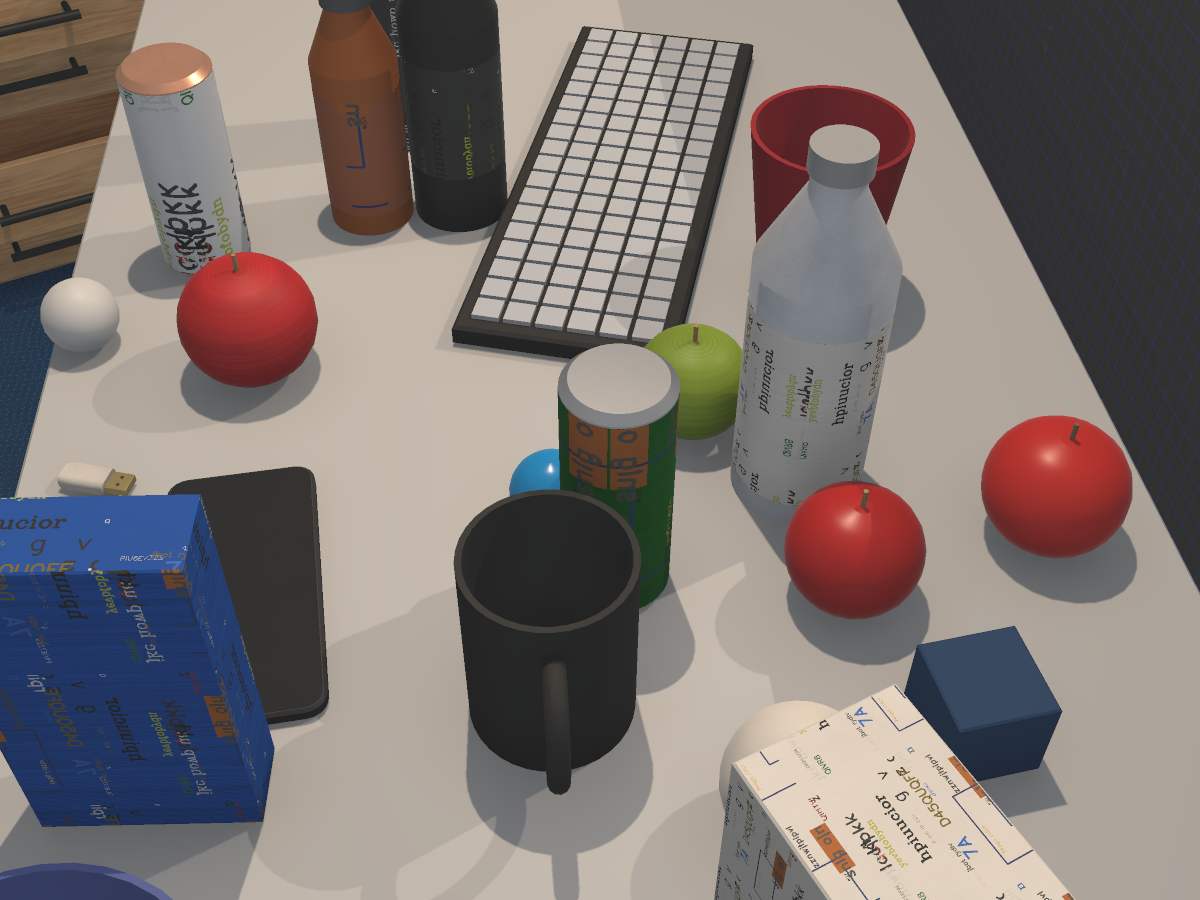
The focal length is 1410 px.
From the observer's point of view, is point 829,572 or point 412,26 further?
point 412,26

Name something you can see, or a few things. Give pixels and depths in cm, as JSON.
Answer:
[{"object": "plug", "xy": [95, 479], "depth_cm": 73.3}, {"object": "block", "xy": [985, 701], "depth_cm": 59.4}]

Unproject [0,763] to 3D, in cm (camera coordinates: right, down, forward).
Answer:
(-26.6, 13.9, 62.4)

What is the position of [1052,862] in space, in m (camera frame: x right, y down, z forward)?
(0.191, 0.174, 0.592)

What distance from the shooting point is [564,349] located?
0.81m

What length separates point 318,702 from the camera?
25.12 inches

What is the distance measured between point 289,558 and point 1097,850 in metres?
0.40

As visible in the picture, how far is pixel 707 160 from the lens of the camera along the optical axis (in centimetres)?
92.8

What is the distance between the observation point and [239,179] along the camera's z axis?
940 mm

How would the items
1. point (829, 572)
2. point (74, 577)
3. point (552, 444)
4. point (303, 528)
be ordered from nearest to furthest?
point (74, 577) < point (829, 572) < point (303, 528) < point (552, 444)

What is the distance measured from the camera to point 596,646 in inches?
22.29

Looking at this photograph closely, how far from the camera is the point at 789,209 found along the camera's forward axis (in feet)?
2.06

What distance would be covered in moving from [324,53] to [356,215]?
0.357 ft

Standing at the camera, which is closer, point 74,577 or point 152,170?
point 74,577

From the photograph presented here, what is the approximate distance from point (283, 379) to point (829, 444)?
0.32 m

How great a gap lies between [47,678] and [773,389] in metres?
0.34

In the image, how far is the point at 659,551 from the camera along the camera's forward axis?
2.166ft

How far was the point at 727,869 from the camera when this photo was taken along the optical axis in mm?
456
